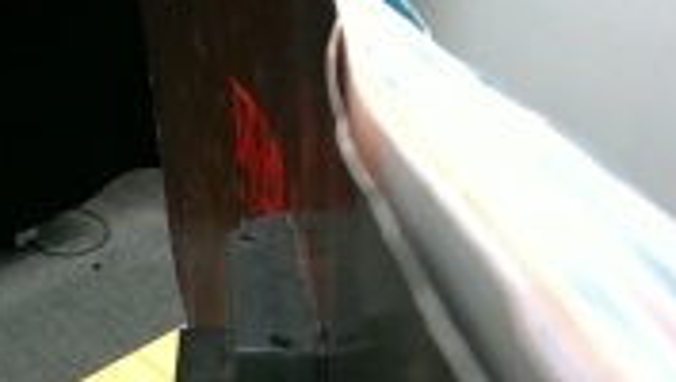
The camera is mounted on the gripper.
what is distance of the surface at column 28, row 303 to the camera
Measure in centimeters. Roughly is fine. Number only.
160
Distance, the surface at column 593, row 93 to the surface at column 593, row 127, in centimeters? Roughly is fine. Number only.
7
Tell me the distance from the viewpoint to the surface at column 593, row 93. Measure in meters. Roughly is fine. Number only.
1.58
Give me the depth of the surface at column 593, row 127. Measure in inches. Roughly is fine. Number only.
63
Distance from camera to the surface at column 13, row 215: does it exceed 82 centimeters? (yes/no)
yes
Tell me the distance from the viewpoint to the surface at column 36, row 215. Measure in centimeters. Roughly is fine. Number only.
163
